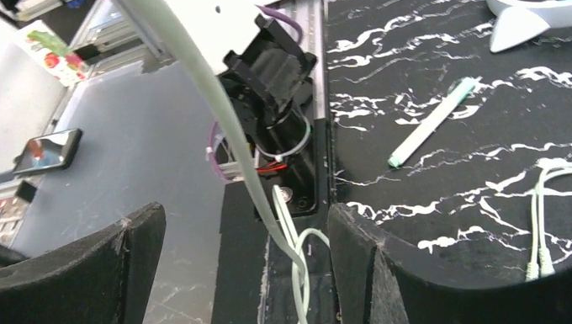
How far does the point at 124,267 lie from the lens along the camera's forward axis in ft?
0.333

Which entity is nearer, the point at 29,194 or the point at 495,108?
the point at 495,108

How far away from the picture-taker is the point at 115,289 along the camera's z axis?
9.5 cm

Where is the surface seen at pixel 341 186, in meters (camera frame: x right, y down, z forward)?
(0.056, 0.025, 0.377)

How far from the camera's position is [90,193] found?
0.527 metres

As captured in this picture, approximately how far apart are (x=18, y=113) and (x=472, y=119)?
2.406 m

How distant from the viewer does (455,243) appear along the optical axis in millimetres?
307

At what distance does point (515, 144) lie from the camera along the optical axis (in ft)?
1.108

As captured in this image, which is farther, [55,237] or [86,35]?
[86,35]

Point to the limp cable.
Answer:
[227,122]

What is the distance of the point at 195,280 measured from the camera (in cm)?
37.4

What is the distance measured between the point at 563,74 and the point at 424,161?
0.153 meters

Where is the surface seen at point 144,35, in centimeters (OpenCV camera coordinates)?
(-25.4, -22.6, 63.8)

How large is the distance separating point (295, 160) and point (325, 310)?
0.160m

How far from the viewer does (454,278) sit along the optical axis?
73 millimetres

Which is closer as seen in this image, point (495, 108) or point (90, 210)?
point (495, 108)

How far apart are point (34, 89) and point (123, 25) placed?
1.772 meters

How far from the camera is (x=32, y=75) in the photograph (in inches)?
82.60
